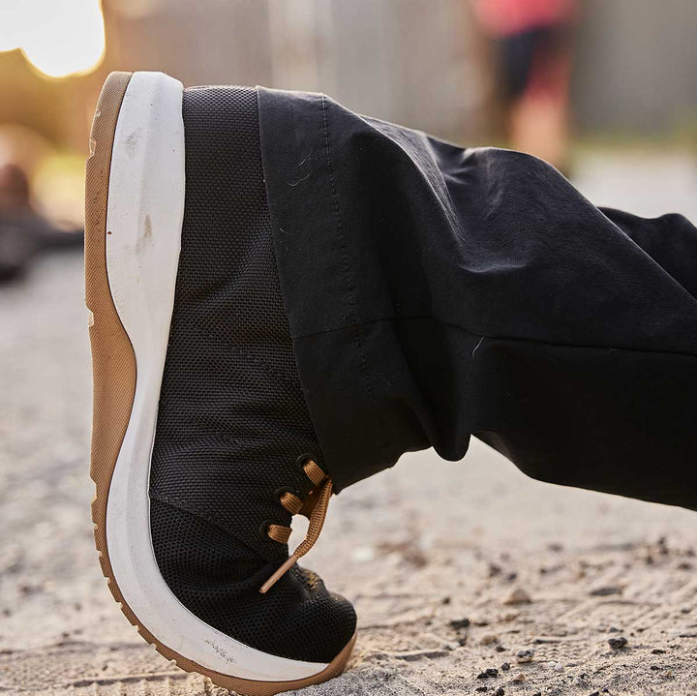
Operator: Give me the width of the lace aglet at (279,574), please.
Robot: 0.3 centimeters.
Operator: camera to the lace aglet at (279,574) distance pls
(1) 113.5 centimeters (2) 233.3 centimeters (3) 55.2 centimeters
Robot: 3
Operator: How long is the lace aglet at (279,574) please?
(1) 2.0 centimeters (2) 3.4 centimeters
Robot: 1
